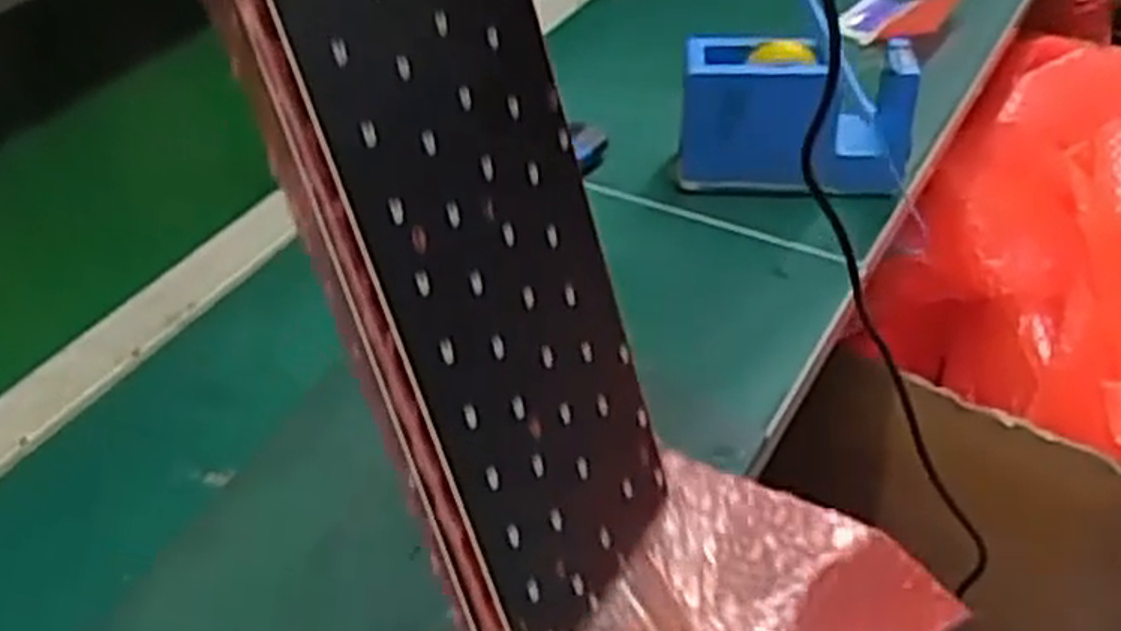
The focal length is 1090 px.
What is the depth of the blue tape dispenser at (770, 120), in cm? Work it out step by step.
Edge pixels: (680, 112), (915, 121)
Physical size: about 13.7 cm
Size in pixels = sqrt((915 - 680)^2 + (121 - 112)^2) = 235 px
Distance from the camera = focal length * physical size / size in pixels = 1090 * 13.7 / 235 = 63.5 cm
